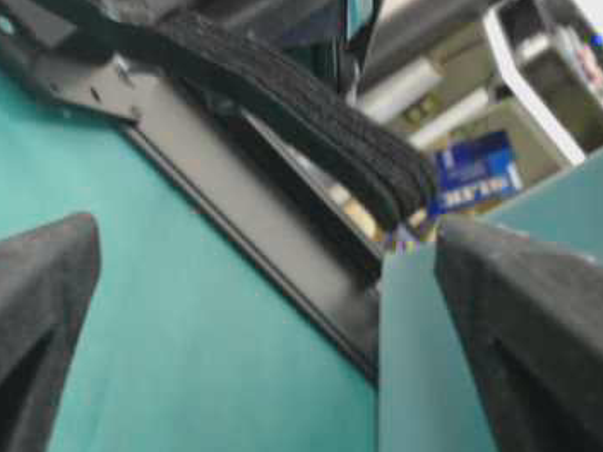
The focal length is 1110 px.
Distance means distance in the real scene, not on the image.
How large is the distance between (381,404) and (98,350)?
11.37 inches

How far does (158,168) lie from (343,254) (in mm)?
231

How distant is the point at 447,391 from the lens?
76.3 cm

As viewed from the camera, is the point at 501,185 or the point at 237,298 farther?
the point at 501,185

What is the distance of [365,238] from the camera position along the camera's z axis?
0.920 m

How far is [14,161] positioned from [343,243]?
0.373m

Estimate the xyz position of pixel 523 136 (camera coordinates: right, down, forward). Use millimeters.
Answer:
(511, -207, 2578)

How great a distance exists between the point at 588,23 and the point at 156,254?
6.719 ft

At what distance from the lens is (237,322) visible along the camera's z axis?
70.2 centimetres

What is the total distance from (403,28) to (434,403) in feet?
5.782

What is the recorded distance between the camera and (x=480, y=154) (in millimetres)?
2610

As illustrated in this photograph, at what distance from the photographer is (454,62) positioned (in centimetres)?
275.1

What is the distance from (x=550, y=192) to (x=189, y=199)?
0.303 meters

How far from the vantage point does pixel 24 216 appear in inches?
22.44

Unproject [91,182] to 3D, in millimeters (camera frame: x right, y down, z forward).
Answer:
(-122, -25, 644)

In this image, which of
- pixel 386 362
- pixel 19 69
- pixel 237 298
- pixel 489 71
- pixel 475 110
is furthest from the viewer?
pixel 489 71

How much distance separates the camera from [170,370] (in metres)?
0.608

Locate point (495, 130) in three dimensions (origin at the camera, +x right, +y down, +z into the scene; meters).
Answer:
(0.451, -0.221, 2.596)

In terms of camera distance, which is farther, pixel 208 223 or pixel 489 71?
pixel 489 71

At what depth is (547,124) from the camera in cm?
227.6

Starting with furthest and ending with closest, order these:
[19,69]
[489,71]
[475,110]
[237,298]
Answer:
1. [489,71]
2. [475,110]
3. [237,298]
4. [19,69]

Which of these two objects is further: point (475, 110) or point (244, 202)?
point (475, 110)

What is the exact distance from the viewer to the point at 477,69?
8.968ft
